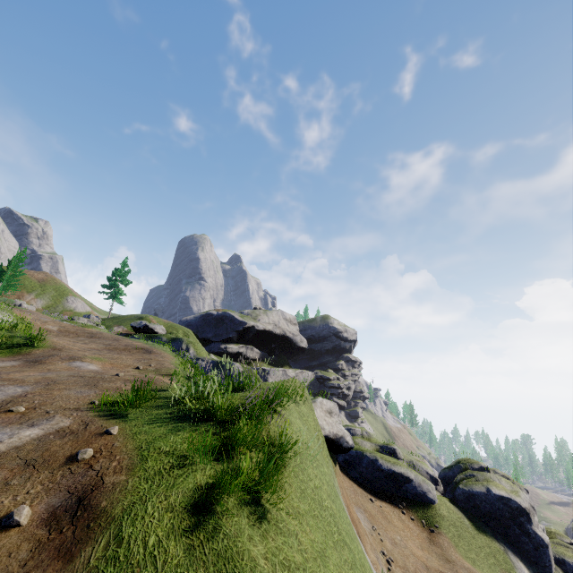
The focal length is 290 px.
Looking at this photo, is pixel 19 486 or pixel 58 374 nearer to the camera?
pixel 19 486

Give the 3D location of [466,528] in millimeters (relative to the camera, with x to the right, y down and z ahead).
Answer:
(11347, 15308, 18109)

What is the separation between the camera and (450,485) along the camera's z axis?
70.3ft

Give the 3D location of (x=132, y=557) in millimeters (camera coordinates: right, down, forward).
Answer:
(-1887, 3329, 3521)

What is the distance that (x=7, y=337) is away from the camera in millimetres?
13570

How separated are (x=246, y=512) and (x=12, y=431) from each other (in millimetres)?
4520

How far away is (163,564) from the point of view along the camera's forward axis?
3.61 m

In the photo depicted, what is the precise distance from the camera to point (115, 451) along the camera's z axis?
4918 mm

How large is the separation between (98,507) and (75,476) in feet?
2.63

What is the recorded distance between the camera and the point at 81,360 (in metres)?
12.7

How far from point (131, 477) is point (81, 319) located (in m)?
29.0

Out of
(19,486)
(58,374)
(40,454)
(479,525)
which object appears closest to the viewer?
(19,486)

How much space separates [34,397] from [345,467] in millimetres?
20001

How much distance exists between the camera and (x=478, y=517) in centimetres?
1967

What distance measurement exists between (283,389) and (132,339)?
1924 centimetres

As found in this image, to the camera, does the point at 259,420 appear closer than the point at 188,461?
No

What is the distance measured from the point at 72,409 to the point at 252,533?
484 centimetres

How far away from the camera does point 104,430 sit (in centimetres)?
560

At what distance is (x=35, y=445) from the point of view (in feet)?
16.2

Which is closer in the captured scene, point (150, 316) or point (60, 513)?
point (60, 513)

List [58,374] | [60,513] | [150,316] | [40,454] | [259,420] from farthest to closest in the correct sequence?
[150,316] > [58,374] > [259,420] > [40,454] > [60,513]

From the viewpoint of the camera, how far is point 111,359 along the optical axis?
1417 centimetres

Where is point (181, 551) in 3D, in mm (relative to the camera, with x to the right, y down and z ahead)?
(-1399, 3519, 3811)
